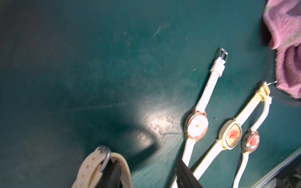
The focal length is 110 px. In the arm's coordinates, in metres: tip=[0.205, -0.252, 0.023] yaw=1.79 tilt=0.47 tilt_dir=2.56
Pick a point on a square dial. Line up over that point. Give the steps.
Square dial: at (232, 136)
Going straight down, the gripper lands at: (143, 153)
Error right in the image ≈ 0.121 m
Error up in the image ≈ 0.002 m
Image right, in the arm's axes = (cos(yaw), sin(yaw)) = (cos(1.79), sin(1.79)) = (-0.217, 0.976)
Image up, in the arm's axes = (-sin(yaw), cos(yaw)) = (-0.976, -0.217)
Move = error right × image right + error up × image up = 0.121 × (-0.217, 0.976) + 0.002 × (-0.976, -0.217) = (-0.028, 0.118) m
New position = tip + move = (0.205, -0.252) + (-0.028, 0.118) = (0.177, -0.134) m
Length of the move = √((-0.028)² + 0.118²) = 0.121 m
Lined up to begin with (within 0.02 m)? 0.121 ≥ 0.02, so no
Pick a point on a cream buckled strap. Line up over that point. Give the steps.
Cream buckled strap: at (91, 164)
Going straight down, the gripper lands at: (143, 153)
Error right in the image ≈ -0.045 m
Error up in the image ≈ 0.010 m (measured in the arm's xy plane; from this camera angle, the point appears below the landing spot)
Image right, in the arm's axes = (cos(yaw), sin(yaw)) = (cos(1.79), sin(1.79)) = (-0.217, 0.976)
Image up, in the arm's axes = (-sin(yaw), cos(yaw)) = (-0.976, -0.217)
Move = error right × image right + error up × image up = -0.045 × (-0.217, 0.976) + 0.010 × (-0.976, -0.217) = (0.000, -0.046) m
New position = tip + move = (0.205, -0.252) + (0.000, -0.046) = (0.205, -0.298) m
Length of the move = √(0.000² + (-0.046)²) = 0.046 m
Lined up to begin with (within 0.02 m)? 0.046 ≥ 0.02, so no
